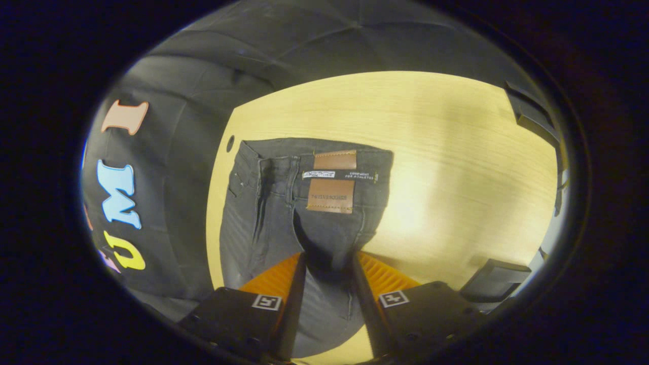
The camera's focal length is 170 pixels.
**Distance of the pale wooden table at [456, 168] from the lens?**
Its depth is about 123 mm.

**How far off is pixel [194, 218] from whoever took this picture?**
Approximately 716 mm.

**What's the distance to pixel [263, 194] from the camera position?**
273 mm or so.

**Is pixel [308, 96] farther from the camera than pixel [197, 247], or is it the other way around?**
It would be pixel [197, 247].

